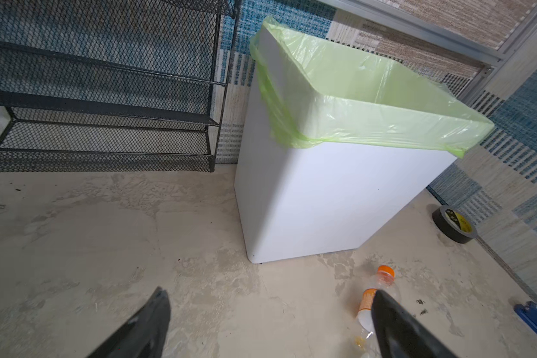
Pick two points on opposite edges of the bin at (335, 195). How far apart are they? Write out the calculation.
Actual size ≈ 38.1 cm
Edge pixels: (310, 254), (381, 57)
Apparent size = √((381 − 310)² + (254 − 57)²) = 209 px
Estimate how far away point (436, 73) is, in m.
0.614
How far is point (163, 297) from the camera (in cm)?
9.0
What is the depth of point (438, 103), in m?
0.340
